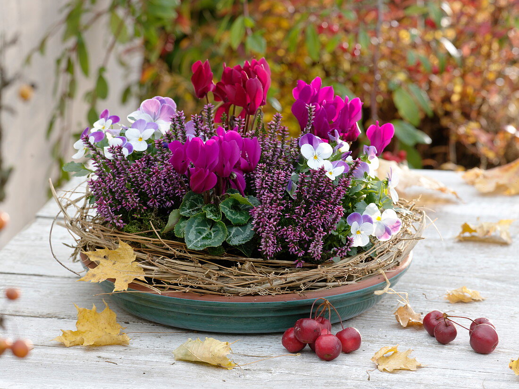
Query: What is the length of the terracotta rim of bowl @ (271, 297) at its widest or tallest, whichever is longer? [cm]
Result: 33.6 centimeters
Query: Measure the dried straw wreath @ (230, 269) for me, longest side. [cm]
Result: 37.4 centimeters
